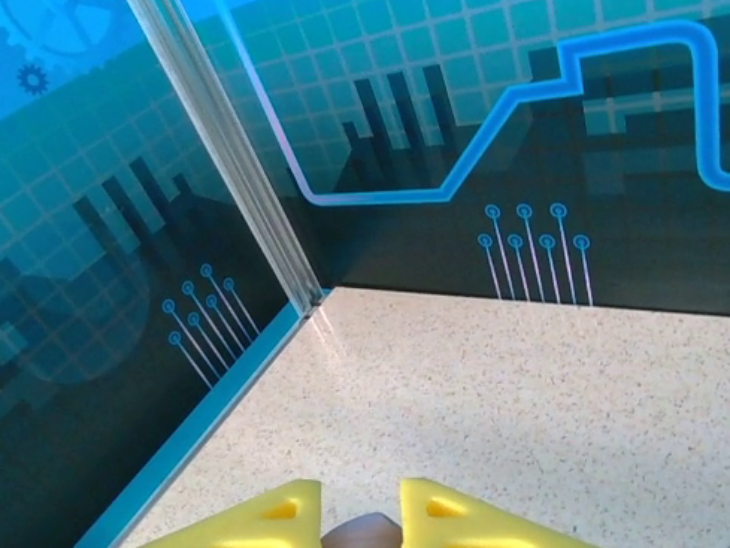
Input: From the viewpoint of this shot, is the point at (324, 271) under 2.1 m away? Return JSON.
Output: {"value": true}
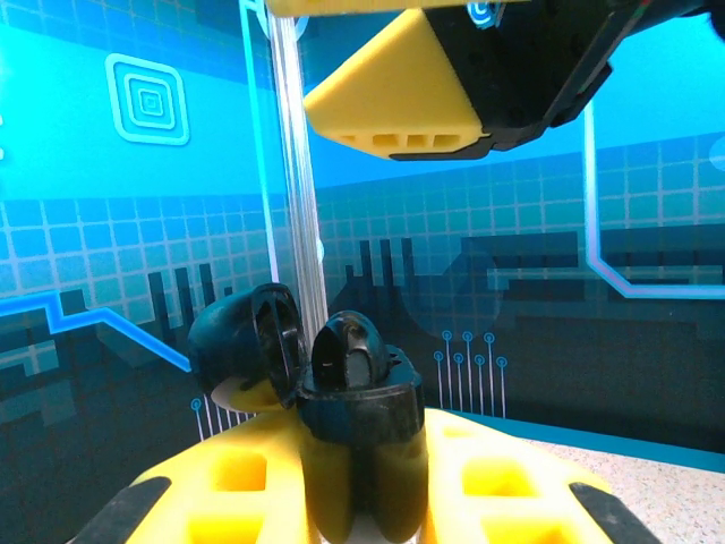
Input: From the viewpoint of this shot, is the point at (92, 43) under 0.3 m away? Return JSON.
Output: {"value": false}
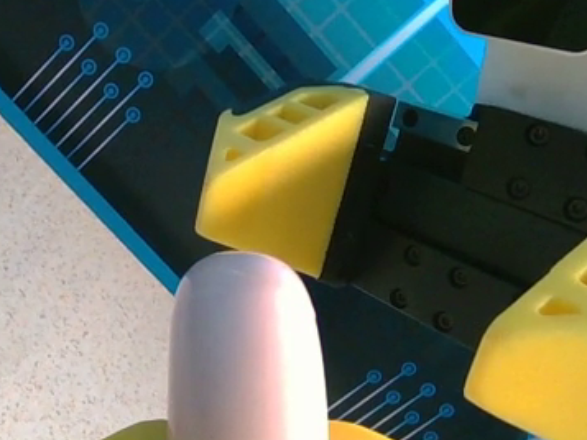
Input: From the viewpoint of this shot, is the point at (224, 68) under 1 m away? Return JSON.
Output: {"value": true}
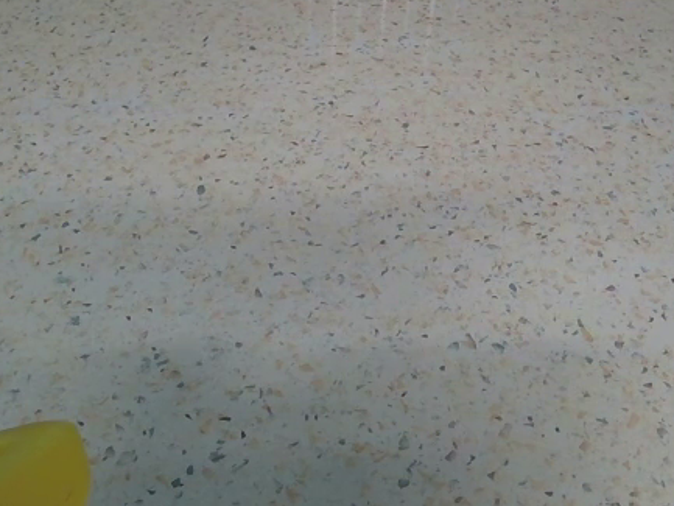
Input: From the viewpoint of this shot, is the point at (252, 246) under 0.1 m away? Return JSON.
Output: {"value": false}
